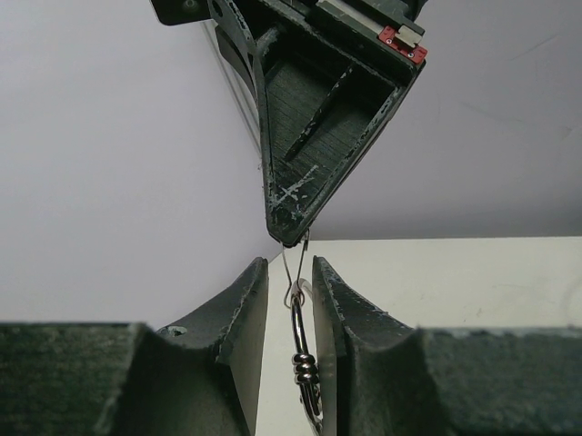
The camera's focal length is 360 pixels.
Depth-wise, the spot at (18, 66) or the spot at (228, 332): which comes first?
spot at (228, 332)
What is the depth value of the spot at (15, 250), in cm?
58.0
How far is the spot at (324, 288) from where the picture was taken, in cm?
10.7
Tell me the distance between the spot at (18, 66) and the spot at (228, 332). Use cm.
74.6
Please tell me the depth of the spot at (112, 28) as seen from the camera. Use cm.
71.0
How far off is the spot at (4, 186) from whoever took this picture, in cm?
57.3
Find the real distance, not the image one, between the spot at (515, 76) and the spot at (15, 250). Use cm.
85.5
